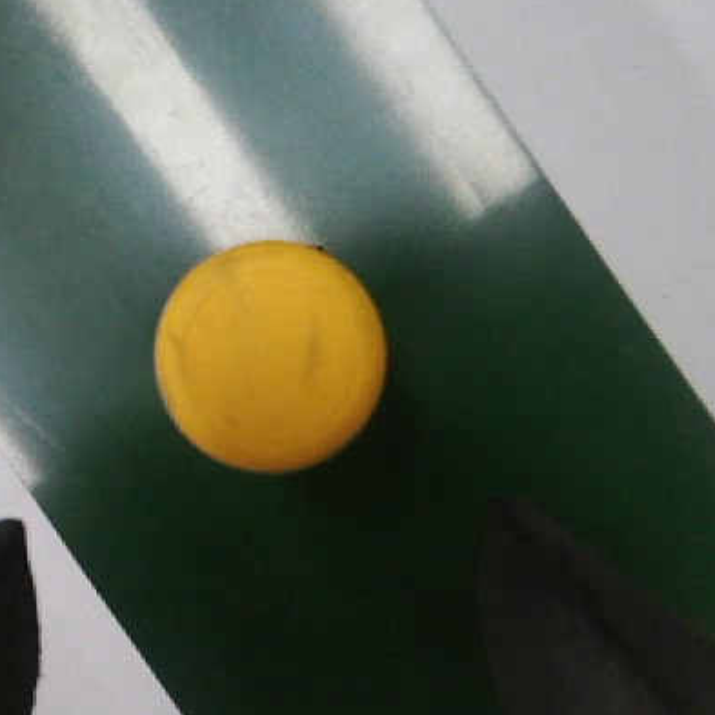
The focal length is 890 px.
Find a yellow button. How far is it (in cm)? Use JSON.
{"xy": [268, 348], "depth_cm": 13.0}
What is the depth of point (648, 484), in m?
0.216
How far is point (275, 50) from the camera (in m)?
0.217
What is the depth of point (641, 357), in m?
0.215
